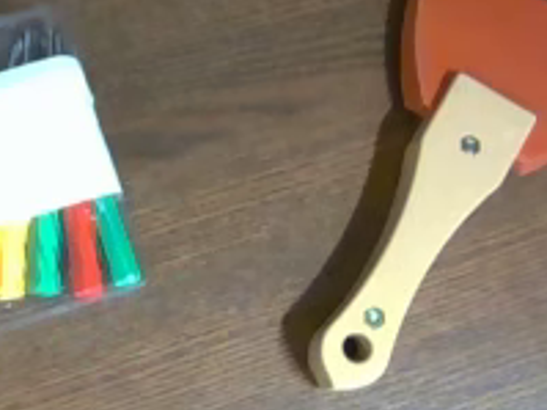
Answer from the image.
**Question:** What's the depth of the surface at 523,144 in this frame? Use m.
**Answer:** Its depth is about 0.372 m.

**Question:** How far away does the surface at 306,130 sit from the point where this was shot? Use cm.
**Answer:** It's 36.5 cm away.

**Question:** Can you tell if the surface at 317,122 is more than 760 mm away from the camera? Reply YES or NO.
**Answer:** NO

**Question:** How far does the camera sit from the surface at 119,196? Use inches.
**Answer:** The camera is 12.7 in from the surface at 119,196.

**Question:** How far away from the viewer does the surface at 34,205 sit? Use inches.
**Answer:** I'd estimate 11.9 in.

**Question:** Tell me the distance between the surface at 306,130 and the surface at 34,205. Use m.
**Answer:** Approximately 0.116 m.

